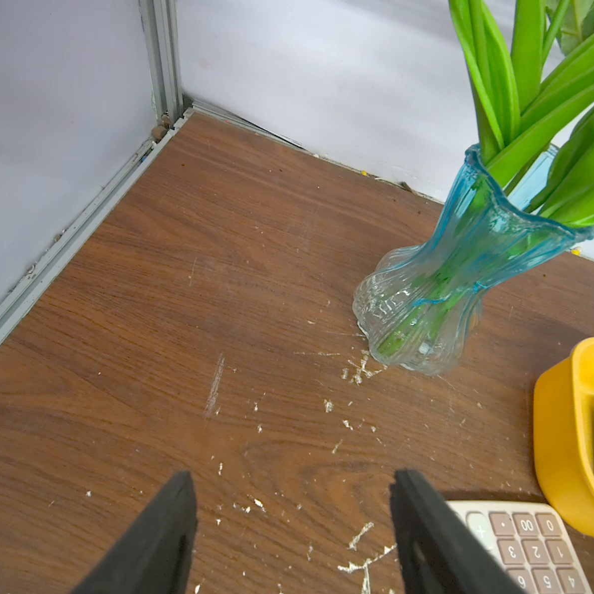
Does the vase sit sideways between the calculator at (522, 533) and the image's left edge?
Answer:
yes
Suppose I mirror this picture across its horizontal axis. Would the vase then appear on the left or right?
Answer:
right
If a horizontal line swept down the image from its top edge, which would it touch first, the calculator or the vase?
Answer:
the vase
